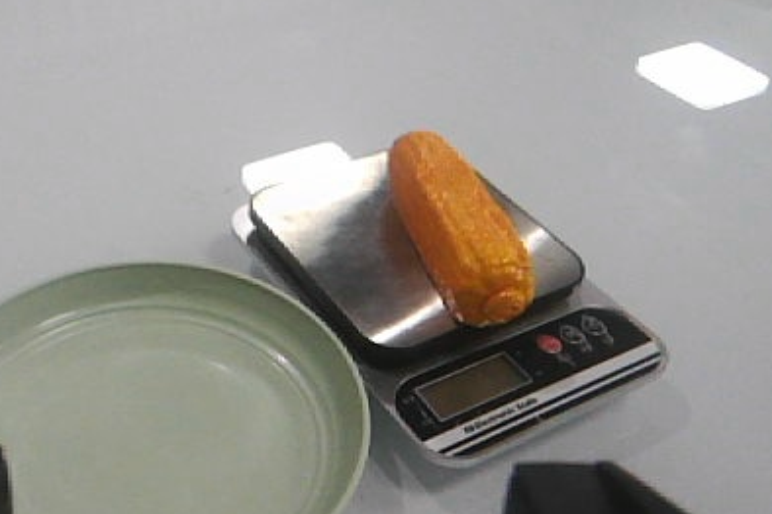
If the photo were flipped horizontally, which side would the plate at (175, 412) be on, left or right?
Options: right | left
right
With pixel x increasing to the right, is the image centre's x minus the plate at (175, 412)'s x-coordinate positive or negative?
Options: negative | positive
positive
